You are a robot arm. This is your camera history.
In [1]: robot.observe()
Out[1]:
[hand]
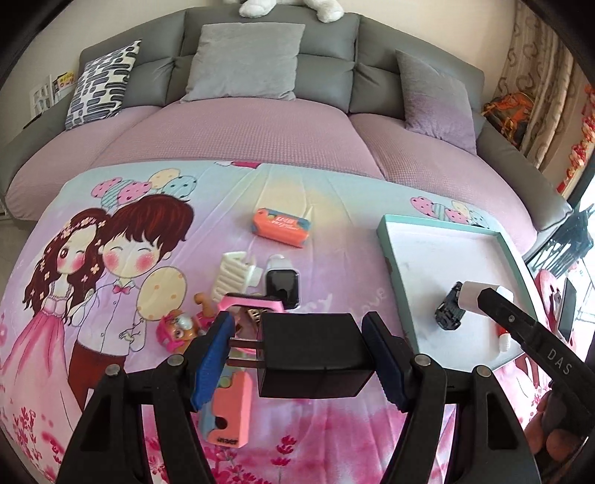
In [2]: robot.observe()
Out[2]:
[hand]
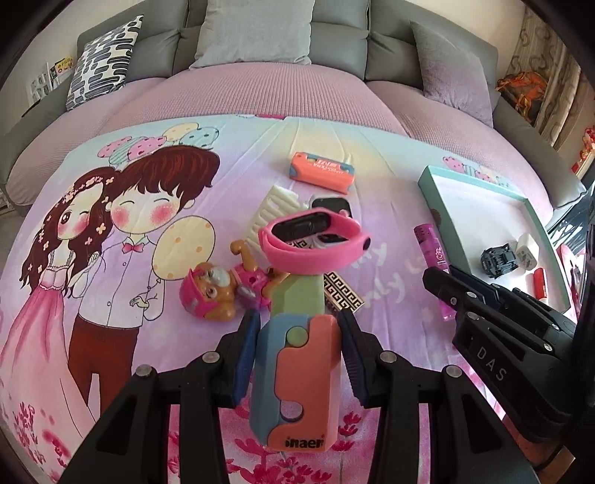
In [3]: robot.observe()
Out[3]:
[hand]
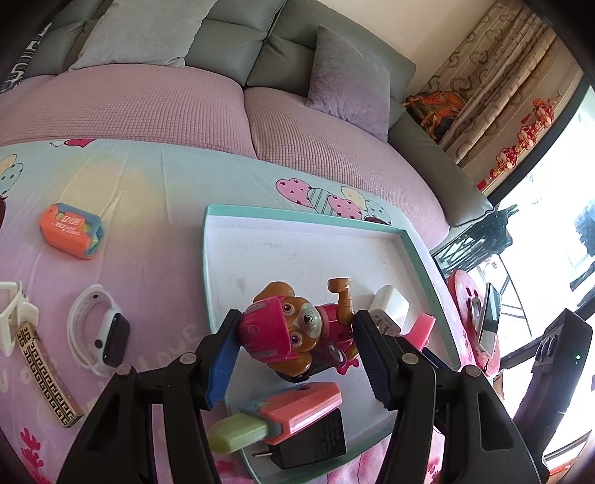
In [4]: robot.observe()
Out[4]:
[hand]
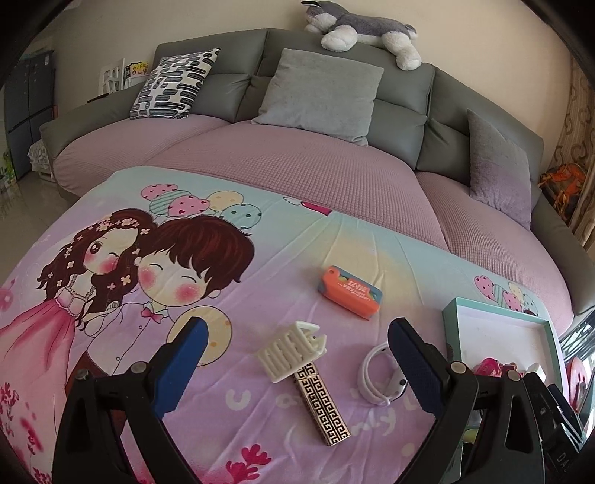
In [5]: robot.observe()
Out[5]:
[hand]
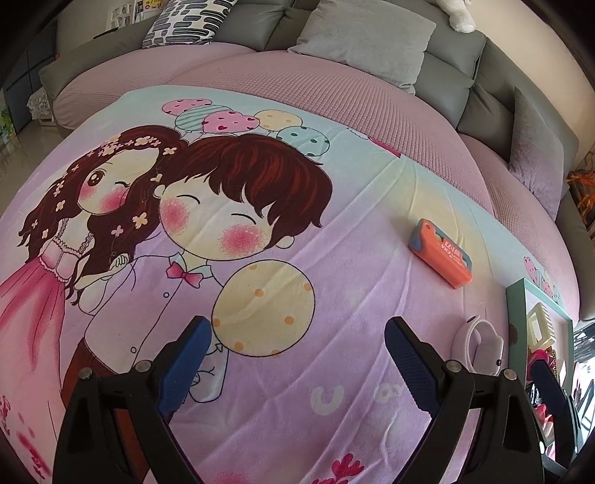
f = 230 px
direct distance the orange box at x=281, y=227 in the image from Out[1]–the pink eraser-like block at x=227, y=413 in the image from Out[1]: 8.0 inches
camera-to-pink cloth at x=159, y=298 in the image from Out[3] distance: 6.0 inches
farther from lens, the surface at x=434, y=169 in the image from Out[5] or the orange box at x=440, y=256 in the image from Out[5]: The surface at x=434, y=169 in the image from Out[5]
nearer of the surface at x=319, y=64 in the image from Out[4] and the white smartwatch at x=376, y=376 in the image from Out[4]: The white smartwatch at x=376, y=376 in the image from Out[4]
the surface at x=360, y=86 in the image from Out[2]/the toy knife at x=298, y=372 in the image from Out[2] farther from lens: The surface at x=360, y=86 in the image from Out[2]
